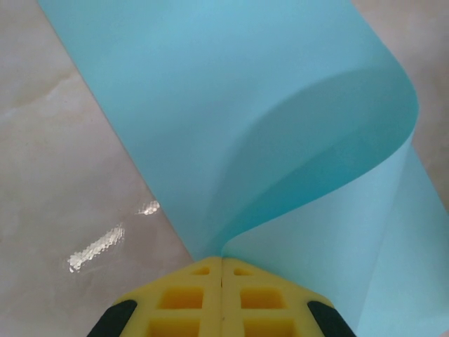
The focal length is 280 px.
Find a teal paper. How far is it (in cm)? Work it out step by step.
Location: (262, 116)
Endpoints: (165, 211), (402, 70)
Size in pixels = sqrt((402 - 165)^2 + (211 - 70)^2) = 276 px
Physical size ≈ 10.5 cm
Depth = focal length * physical size / size in pixels = 280 * 10.5 / 276 = 10.7 cm
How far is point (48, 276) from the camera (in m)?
0.098
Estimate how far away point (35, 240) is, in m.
0.096
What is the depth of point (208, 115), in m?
0.100
